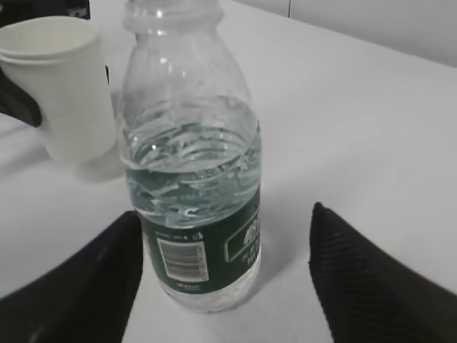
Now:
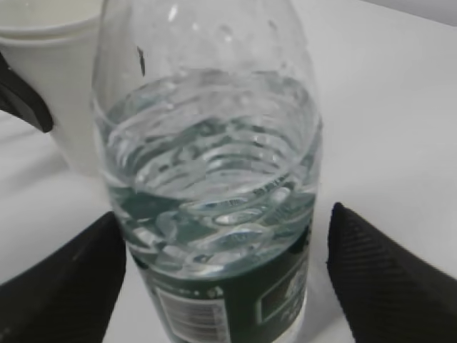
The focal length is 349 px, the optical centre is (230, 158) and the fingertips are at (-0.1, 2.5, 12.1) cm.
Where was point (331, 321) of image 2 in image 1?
[279, 268]
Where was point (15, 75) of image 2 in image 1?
[14, 84]
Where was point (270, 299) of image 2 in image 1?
[233, 243]
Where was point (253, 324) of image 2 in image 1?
[223, 262]
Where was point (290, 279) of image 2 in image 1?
[246, 230]
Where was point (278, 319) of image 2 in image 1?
[239, 260]
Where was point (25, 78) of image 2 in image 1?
[22, 87]
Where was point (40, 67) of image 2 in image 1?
[37, 79]
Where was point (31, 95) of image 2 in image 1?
[27, 99]
